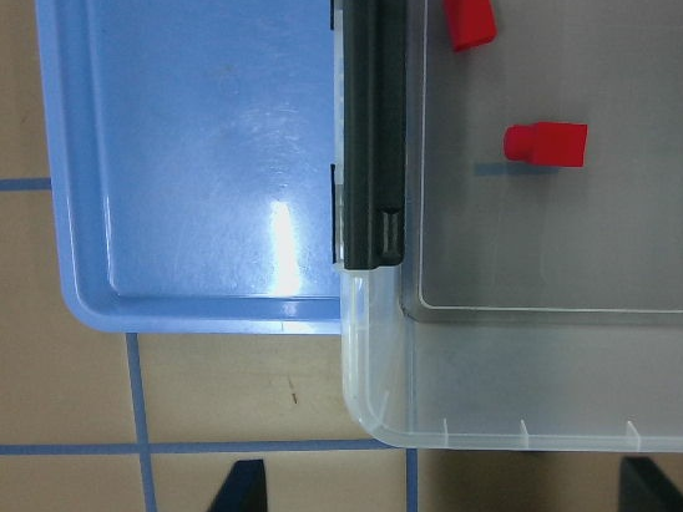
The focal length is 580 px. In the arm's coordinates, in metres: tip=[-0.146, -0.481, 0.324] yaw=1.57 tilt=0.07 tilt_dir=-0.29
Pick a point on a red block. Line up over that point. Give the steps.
Red block: at (546, 145)
Where the gripper would land: (424, 258)
Gap right in the picture ~ 0.089 m
Gap up in the picture ~ 0.091 m
Picture right, in the arm's axes = (cos(yaw), sin(yaw)) = (cos(1.57), sin(1.57)) = (0.001, 1.000)
Picture up, in the arm's axes = (-sin(yaw), cos(yaw)) = (-1.000, 0.001)
Move = gap right * picture right + gap up * picture up = 0.089 * (0.001, 1.000) + 0.091 * (-1.000, 0.001) = (-0.091, 0.089) m
Goal = tip + move = (-0.146, -0.481) + (-0.091, 0.089) = (-0.237, -0.392) m
Distance to move = sqrt((-0.091)**2 + 0.089**2) = 0.127 m
Lined up before moving (within 0.02 m)? 0.127 >= 0.02, so no
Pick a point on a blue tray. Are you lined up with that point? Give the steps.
Blue tray: at (187, 64)
Where the gripper would land: (424, 258)
Gap right in the picture ~ -0.187 m
Gap up in the picture ~ 0.158 m
Picture right, in the arm's axes = (cos(yaw), sin(yaw)) = (cos(1.57), sin(1.57)) = (0.001, 1.000)
Picture up, in the arm's axes = (-sin(yaw), cos(yaw)) = (-1.000, 0.001)
Move = gap right * picture right + gap up * picture up = -0.187 * (0.001, 1.000) + 0.158 * (-1.000, 0.001) = (-0.158, -0.187) m
Goal = tip + move = (-0.146, -0.481) + (-0.158, -0.187) = (-0.304, -0.668) m
Distance to move = sqrt((-0.158)**2 + (-0.187)**2) = 0.245 m
Lined up (within 0.02 m)? 0.245 >= 0.02, so no
